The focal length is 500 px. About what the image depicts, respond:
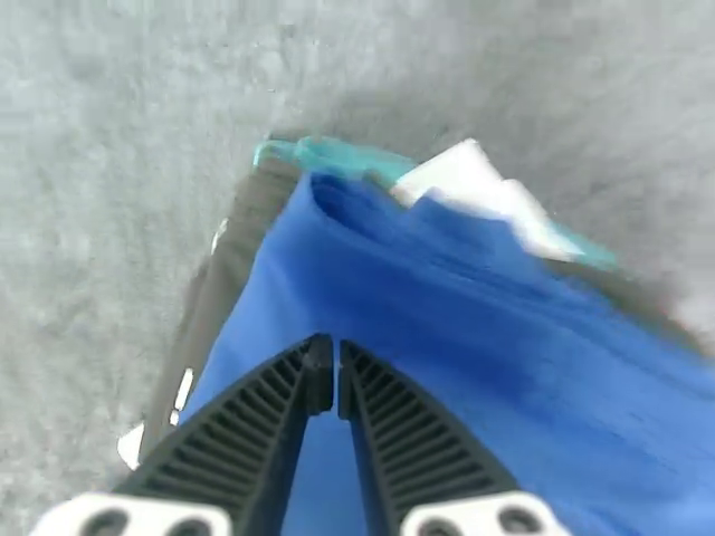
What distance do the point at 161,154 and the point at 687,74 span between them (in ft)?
0.697

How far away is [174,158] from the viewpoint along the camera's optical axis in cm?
18.8

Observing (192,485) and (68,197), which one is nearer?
(192,485)

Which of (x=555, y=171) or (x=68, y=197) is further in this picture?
(x=555, y=171)

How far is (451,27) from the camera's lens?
0.194 m

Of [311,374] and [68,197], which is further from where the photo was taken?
[68,197]

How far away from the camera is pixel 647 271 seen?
0.711ft

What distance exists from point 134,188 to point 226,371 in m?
0.089

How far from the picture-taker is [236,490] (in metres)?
0.082

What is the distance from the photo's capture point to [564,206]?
0.209 metres

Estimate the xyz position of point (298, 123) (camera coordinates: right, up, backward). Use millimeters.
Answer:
(-27, 55, -192)

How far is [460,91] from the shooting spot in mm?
198

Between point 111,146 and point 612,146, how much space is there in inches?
7.70

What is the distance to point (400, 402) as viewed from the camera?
105 millimetres

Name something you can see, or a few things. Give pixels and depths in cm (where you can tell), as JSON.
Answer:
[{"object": "blue shirt", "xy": [469, 336]}, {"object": "dark shirt", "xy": [207, 336], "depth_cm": 14.6}]

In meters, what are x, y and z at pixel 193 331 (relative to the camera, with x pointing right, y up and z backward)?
(-0.052, -0.019, -0.150)

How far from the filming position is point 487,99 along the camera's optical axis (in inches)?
7.85

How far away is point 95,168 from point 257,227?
85 mm
